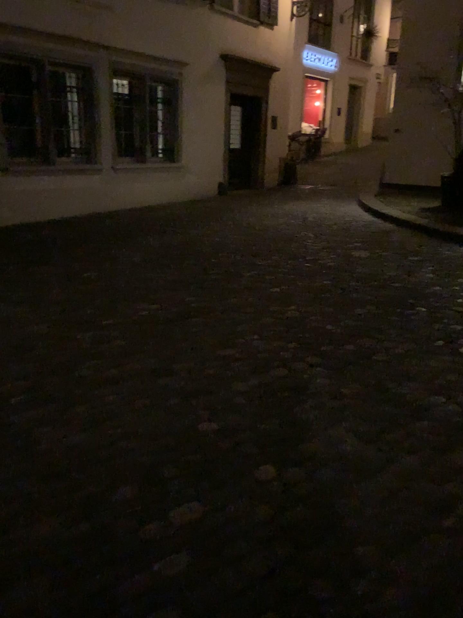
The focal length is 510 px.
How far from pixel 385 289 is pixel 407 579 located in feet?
9.98

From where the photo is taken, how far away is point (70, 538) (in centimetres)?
173

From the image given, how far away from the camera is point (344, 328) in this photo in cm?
351

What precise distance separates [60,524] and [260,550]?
2.31 feet

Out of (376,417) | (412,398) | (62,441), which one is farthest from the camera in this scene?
(412,398)

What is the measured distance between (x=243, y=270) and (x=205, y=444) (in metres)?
2.83

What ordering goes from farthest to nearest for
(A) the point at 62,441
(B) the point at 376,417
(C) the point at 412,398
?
(C) the point at 412,398 → (B) the point at 376,417 → (A) the point at 62,441

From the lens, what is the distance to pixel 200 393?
8.71ft

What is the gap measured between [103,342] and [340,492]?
184 centimetres

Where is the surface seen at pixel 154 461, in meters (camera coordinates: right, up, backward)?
(-0.32, -0.66, -2.12)

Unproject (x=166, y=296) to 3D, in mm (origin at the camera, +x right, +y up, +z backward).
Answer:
(-514, 42, -4109)

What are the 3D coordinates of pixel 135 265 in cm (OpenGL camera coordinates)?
(-92, 35, -496)

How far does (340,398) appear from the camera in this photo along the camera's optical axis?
2627mm

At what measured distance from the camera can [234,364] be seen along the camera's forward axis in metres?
2.98

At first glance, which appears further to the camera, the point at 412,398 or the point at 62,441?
the point at 412,398

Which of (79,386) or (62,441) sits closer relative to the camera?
(62,441)

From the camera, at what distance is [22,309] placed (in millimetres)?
3803

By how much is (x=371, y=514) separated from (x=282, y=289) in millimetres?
2642

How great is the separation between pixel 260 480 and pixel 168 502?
368 millimetres

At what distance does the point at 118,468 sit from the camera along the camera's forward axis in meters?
2.08

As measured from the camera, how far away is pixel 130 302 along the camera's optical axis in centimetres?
398

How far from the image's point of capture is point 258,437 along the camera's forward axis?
90.6 inches

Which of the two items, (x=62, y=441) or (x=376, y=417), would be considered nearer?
(x=62, y=441)
